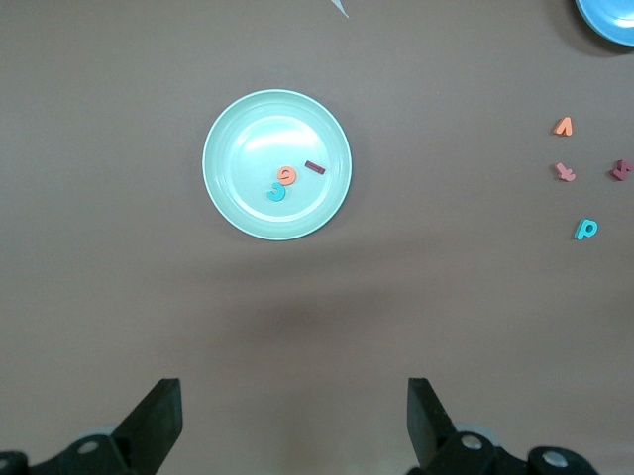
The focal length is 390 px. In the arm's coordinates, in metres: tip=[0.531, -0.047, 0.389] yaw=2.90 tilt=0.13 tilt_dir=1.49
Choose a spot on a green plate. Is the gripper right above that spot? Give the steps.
Green plate: at (243, 134)
Where the gripper would land: (306, 230)
Gap right in the picture ≈ -0.083 m
Gap up in the picture ≈ 0.130 m
Picture right, in the arm's axes = (cos(yaw), sin(yaw)) = (cos(2.90), sin(2.90)) = (-0.971, 0.239)
Picture up, in the arm's axes = (-sin(yaw), cos(yaw)) = (-0.239, -0.971)
Move = gap right * picture right + gap up * picture up = -0.083 * (-0.971, 0.239) + 0.130 * (-0.239, -0.971) = (0.050, -0.146) m
Target = tip + move = (0.531, -0.047) + (0.050, -0.146) = (0.581, -0.193) m
Length of the move = sqrt(0.050^2 + (-0.146)^2) = 0.154 m
Lined up (within 0.02 m)? 0.154 >= 0.02, so no
